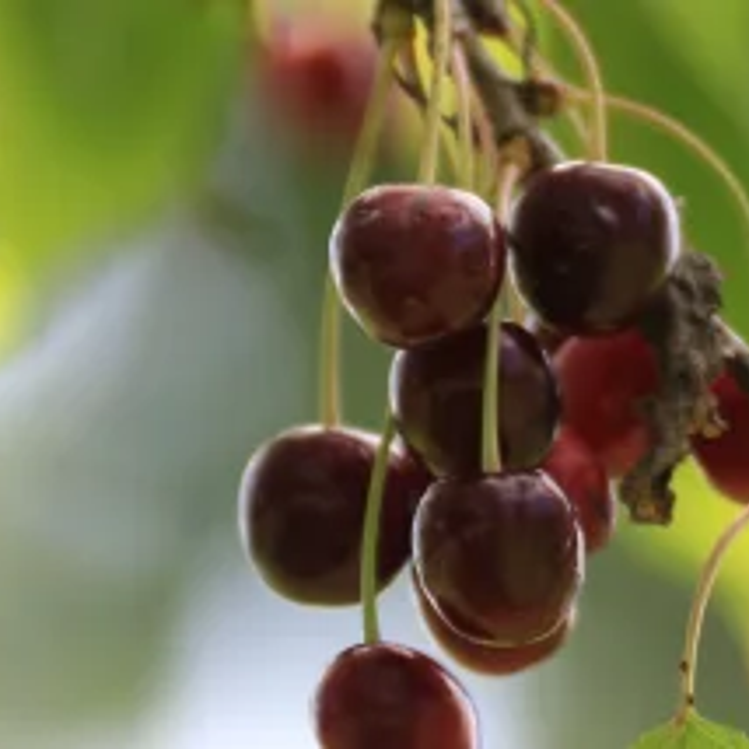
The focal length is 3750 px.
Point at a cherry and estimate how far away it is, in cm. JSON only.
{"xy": [323, 512], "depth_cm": 41.0}
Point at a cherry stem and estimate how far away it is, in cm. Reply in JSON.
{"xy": [348, 197], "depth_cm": 40.0}
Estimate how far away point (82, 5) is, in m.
0.562
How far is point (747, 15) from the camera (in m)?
0.506
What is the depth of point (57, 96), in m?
0.564
